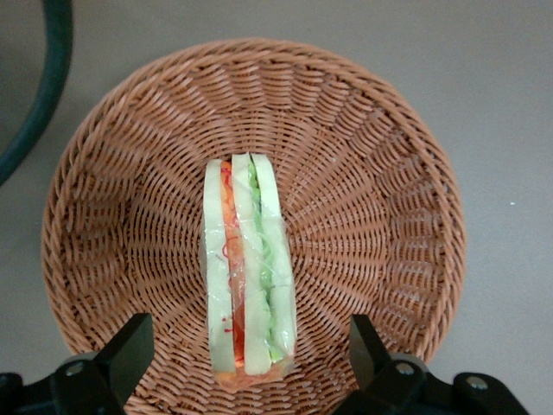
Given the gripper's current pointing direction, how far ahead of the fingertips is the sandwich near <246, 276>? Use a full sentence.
To be level with the sandwich near <246, 276>, the gripper must still advance 3 centimeters.

